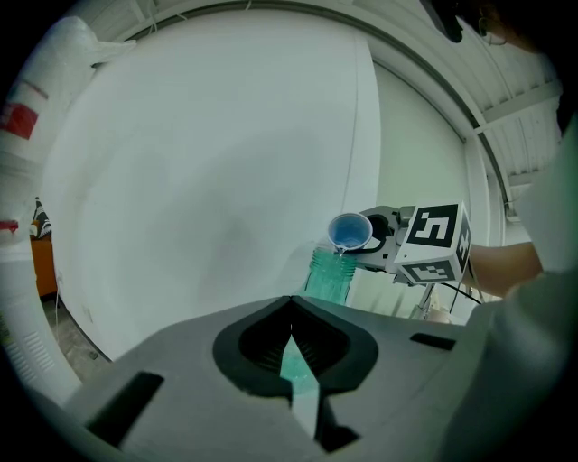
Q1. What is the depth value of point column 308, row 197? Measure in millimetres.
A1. 297

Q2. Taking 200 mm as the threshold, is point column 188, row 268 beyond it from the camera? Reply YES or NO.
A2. YES

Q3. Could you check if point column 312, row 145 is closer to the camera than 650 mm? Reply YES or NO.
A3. YES

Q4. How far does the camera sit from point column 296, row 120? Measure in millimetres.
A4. 295

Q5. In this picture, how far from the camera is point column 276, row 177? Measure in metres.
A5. 0.290

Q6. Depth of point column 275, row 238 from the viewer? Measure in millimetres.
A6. 289

